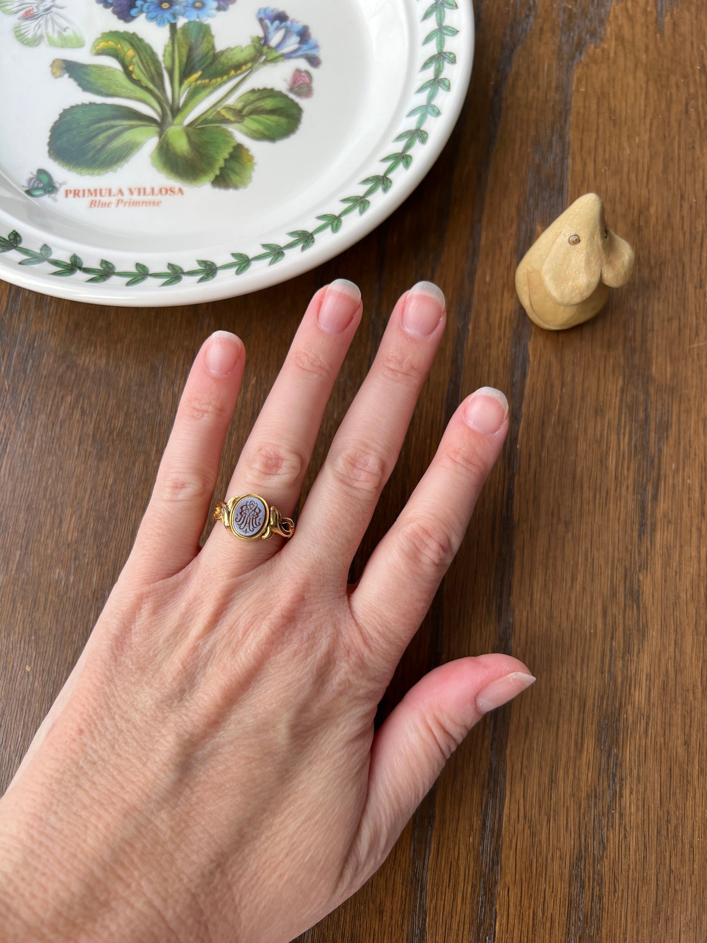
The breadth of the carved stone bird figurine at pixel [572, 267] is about two centimetres.
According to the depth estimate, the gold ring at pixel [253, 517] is twenty-four centimetres from the camera.
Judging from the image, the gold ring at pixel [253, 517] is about two centimetres long.
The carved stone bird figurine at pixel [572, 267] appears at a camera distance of twenty-five centimetres.
